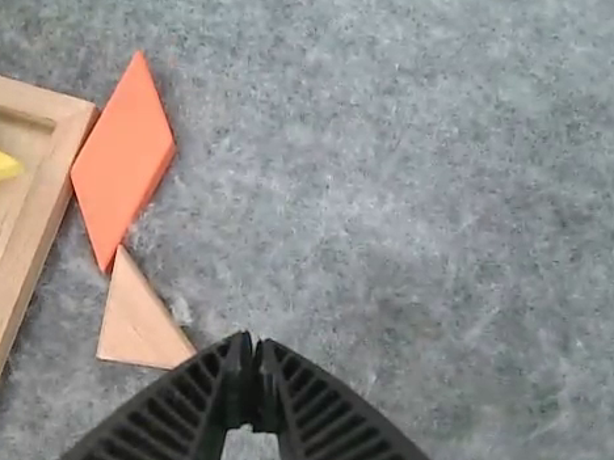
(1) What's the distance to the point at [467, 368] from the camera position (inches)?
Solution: 7.4
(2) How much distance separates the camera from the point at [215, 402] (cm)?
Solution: 10.7
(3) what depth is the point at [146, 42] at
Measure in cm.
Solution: 21.2
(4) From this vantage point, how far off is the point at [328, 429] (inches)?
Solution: 3.8
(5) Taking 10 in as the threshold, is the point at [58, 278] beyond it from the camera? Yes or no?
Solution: No
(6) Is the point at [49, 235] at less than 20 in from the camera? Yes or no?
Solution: Yes
